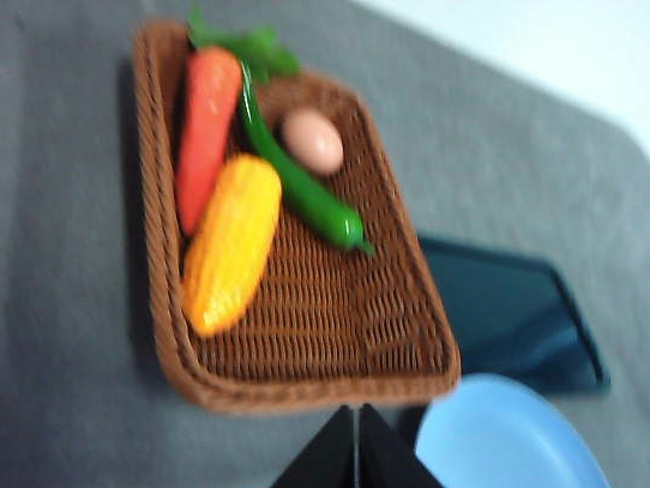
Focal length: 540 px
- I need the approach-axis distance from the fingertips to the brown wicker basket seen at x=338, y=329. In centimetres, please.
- 26.2 cm
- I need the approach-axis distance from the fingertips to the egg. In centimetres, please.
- 36.0 cm
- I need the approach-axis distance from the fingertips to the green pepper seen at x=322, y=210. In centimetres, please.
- 30.4 cm
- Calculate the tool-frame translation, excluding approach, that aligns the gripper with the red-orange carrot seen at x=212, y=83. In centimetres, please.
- Left by 10.2 cm; up by 7.2 cm
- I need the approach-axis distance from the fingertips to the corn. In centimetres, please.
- 20.5 cm
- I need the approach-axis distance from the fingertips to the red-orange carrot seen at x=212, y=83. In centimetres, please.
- 30.6 cm
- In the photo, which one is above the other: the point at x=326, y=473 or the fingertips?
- The fingertips
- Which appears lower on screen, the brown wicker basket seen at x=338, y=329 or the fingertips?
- The fingertips
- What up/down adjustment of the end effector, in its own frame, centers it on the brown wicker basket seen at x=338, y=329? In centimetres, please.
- Down by 9.8 cm
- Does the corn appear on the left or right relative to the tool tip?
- Left
